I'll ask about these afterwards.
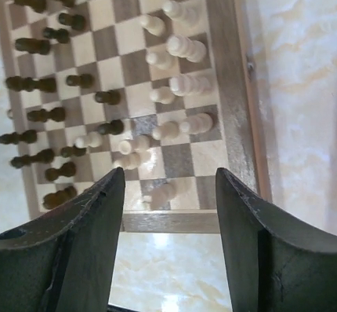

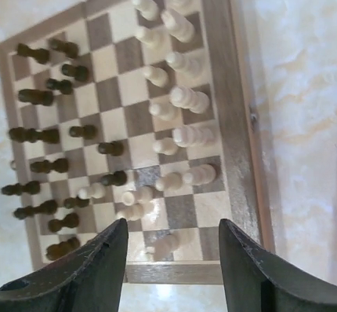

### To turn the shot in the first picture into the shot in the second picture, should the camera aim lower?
no

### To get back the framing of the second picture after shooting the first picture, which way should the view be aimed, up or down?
up

